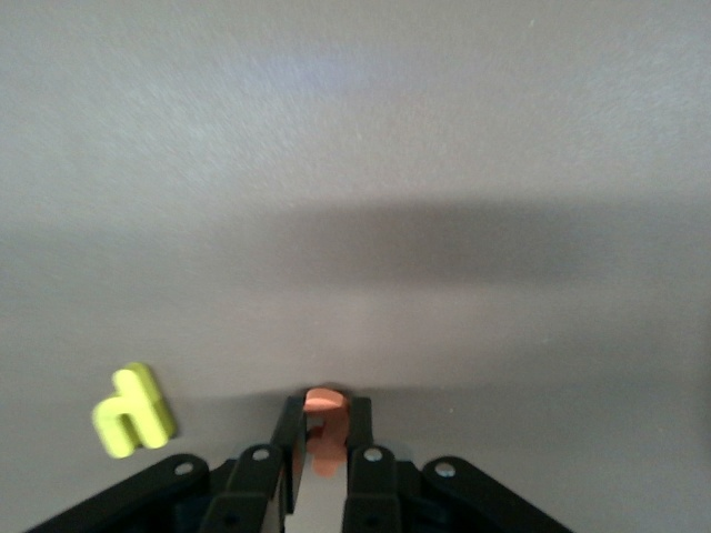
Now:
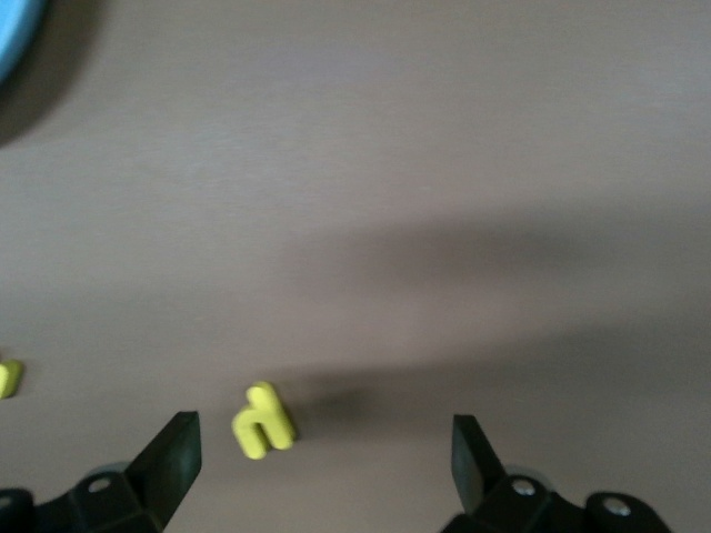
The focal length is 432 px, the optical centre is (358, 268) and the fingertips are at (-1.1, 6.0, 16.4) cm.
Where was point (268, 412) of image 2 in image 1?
[140, 401]
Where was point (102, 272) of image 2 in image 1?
out of view
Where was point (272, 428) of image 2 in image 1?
[144, 421]
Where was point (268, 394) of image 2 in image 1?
[142, 380]
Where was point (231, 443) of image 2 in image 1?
[91, 436]
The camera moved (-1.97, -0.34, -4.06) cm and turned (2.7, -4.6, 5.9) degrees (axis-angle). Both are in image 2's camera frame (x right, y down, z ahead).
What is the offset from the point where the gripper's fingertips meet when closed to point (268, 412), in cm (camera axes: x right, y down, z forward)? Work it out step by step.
Match in image 1: (140, 401)
Lens distortion: small
Corrected for the turn = (140, 401) rotated by (-2.7, 4.6, -5.9) degrees = (194, 438)
Parallax in x = 194 - 268 = -74 px
Pixels from centre = 194 - 358 = -164 px
Depth = (focal length * move right - pixels from centre * move ahead) / parallax = (432 * (-1.97) - (-164) * (-4.06)) / (-74) = (-851.04 - 665.84) / (-74) = -1516.88 / (-74) = 20.5 cm
Right of the camera = (x - centre x) * depth / focal length = (268 - 358) * 20.5 / 432 = -4.3 cm
Down from the camera = (y - centre y) * depth / focal length = (412 - 268) * 20.5 / 432 = 6.8 cm
Offset = (right, down, depth) - fingertips = (-4.3, 6.8, 20.5) - (-1.1, 6.0, 16.4) = (-3.2, 0.8, 4.1) cm
Between the fingers? no
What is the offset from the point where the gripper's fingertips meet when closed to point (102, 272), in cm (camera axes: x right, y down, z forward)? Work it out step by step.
Match in image 1: out of view, so can't triangulate
Estimated depth ~ 20.6 cm
Right of the camera = (x - centre x) * depth / focal length = (102 - 358) * 20.6 / 432 = -12.2 cm
Down from the camera = (y - centre y) * depth / focal length = (272 - 268) * 20.6 / 432 = 0.2 cm
Offset = (right, down, depth) - fingertips = (-12.2, 0.2, 20.6) - (-1.1, 6.0, 16.4) = (-11.1, -5.8, 4.2) cm
Between the fingers? no
